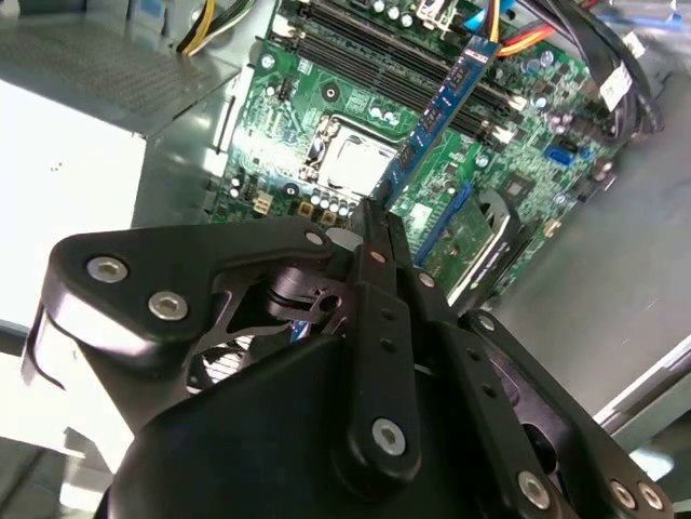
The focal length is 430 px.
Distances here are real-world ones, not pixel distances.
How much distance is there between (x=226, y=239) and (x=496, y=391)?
6.7 cm

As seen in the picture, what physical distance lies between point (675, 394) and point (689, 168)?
0.432 feet

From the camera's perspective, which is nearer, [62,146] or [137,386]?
[137,386]

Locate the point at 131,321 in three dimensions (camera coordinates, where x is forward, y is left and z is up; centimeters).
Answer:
(6.7, 3.4, -1.0)

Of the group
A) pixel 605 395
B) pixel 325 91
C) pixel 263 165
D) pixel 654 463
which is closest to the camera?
pixel 605 395

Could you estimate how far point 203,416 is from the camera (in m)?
0.062

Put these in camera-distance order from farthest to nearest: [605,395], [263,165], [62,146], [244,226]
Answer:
[263,165] → [605,395] → [62,146] → [244,226]

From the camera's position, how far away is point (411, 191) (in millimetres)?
313

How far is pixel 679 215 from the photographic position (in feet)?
0.772

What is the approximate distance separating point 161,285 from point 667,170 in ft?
0.960

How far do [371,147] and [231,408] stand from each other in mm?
248

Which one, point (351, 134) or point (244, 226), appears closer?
point (244, 226)

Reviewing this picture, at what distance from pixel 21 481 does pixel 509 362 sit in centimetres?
240.9

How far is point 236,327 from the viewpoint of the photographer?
4.16 inches

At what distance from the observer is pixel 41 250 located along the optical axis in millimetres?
177

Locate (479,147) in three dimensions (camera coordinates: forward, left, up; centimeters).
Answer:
(29.4, -9.3, 7.4)

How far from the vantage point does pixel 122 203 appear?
16.5cm

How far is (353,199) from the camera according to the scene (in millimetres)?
313

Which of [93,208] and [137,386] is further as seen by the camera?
[93,208]

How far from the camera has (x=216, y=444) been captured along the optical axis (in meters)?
0.059

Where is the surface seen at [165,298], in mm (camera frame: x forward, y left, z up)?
(75, 31, -8)

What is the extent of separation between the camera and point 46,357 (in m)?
0.078

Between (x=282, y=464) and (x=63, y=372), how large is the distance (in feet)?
0.150
